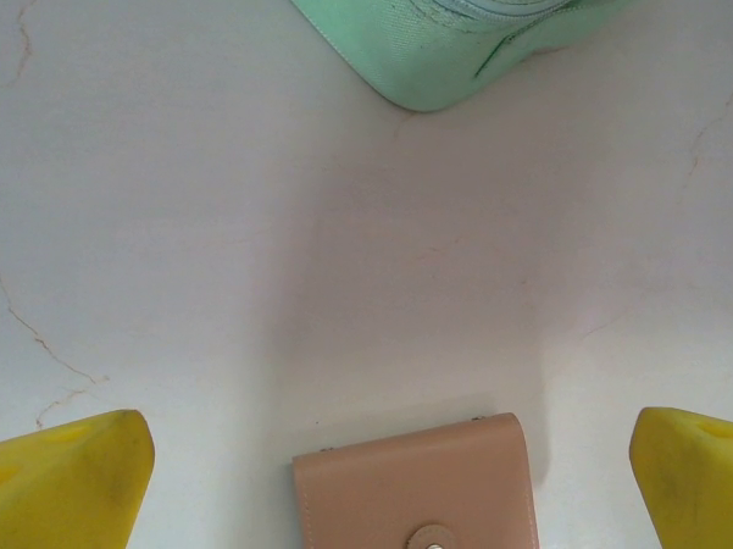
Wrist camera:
[request] By how much, and which way, is the card holder at pixel column 448, row 487 off to the side of the gripper?
[reply] 2.6 centimeters right.
[request] To center the gripper's aim on the card holder at pixel column 448, row 487, which vertical direction in the camera picture?
[reply] Down from the camera's view.
[request] I want to know how far the card holder at pixel column 448, row 487 is from the camera.
[reply] It's 20.6 centimeters away.
